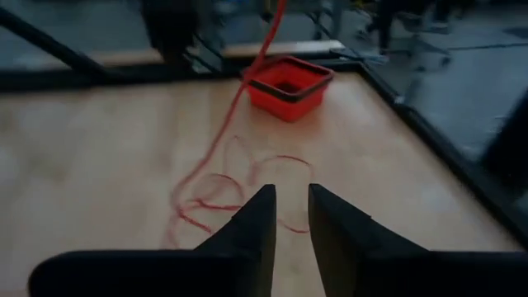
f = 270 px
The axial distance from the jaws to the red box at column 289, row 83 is 403 millimetres.
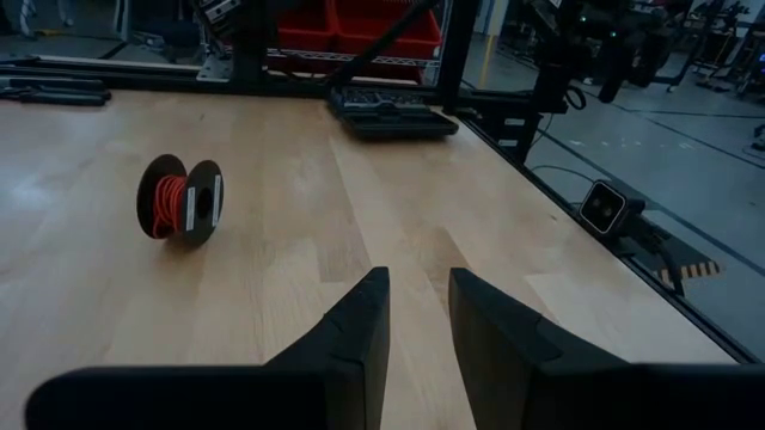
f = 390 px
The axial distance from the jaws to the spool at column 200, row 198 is 187 millimetres.
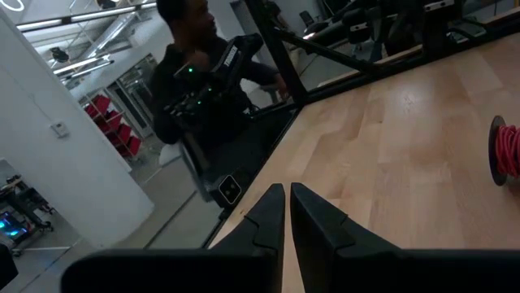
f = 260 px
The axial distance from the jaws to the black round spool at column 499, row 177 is 135 millimetres.
